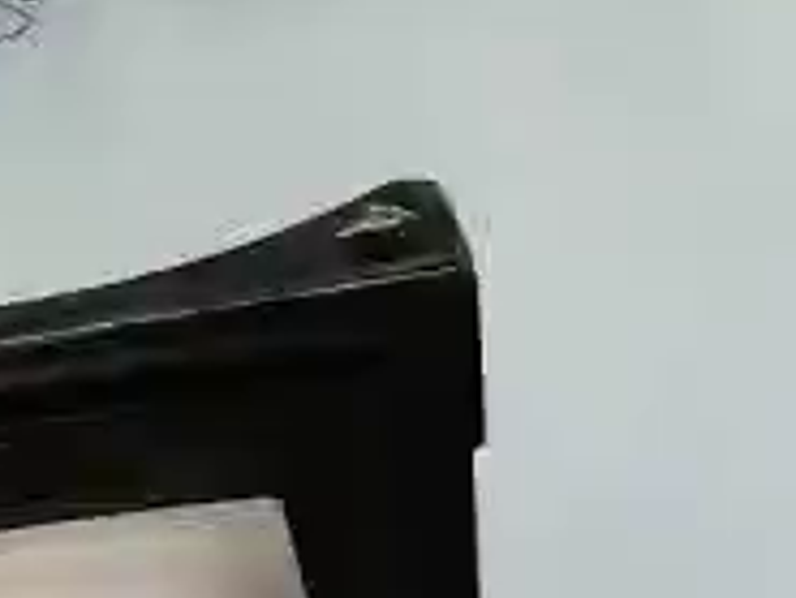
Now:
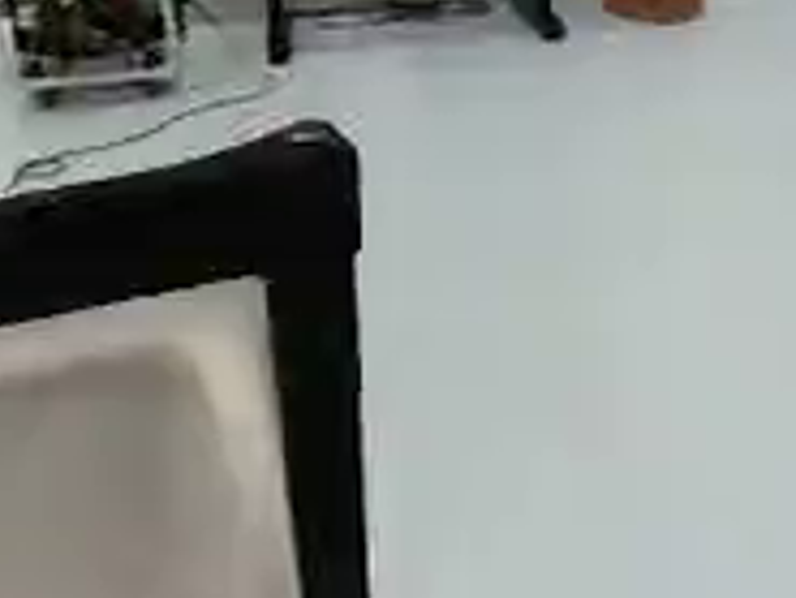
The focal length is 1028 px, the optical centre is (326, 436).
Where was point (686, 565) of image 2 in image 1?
[532, 392]
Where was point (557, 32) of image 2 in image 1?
out of view
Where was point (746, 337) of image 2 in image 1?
[543, 178]
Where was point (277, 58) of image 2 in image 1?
out of view
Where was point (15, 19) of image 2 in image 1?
out of view
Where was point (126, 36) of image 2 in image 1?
out of view
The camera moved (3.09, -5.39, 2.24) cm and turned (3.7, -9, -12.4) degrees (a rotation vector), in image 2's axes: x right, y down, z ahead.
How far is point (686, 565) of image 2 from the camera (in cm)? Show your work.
Same point in image 1: (532, 392)
Lens distortion: small
Without the rotation = (532, 392) rotated by (-3.7, 9, 12.4) degrees = (704, 523)
Disparity in y = 523 - 565 = -42 px
Pixels from centre = 523 - 436 = 87 px
Depth = (focal length * move down - pixels from centre * move ahead) / disparity = (1028 * (-5.39) - 87 * 2.24) / (-42) = (-5540.92 - 194.88) / (-42) = -5735.8 / (-42) = 136.6 cm
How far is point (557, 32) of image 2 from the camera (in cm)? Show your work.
Same point in image 1: out of view, so can't triangulate
Depth by eye ≈ 336.1 cm
